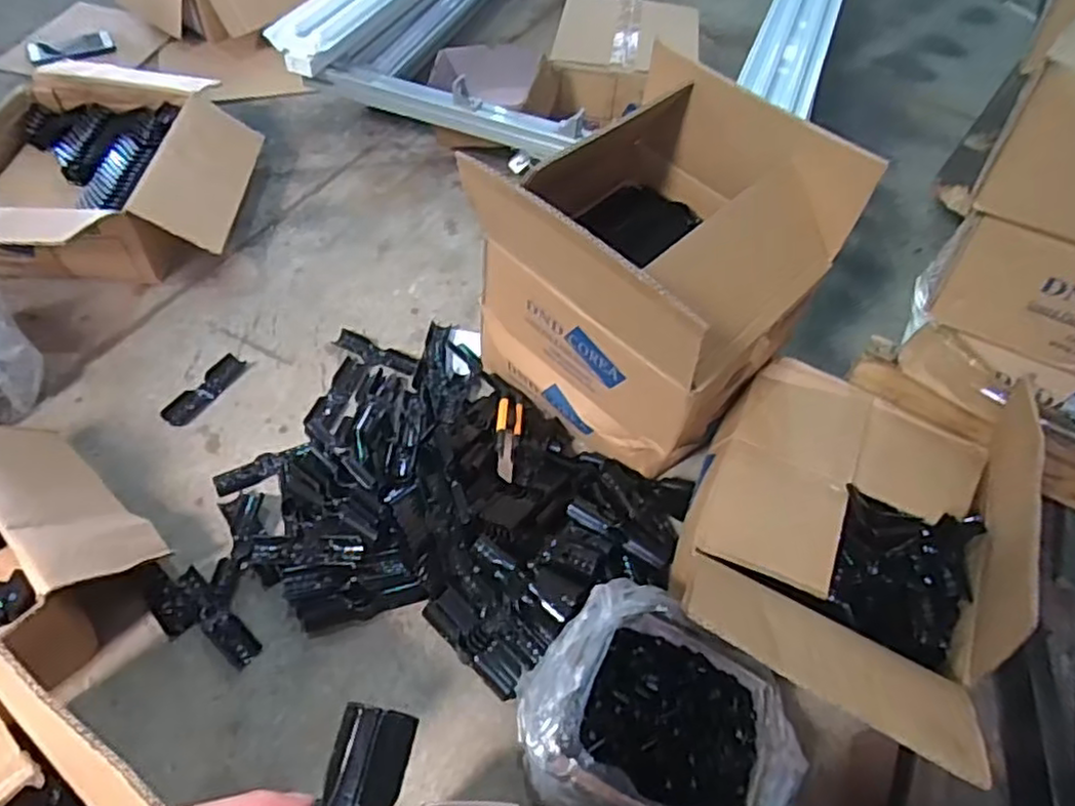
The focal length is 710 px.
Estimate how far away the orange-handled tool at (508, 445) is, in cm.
88.8
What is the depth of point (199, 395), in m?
0.962
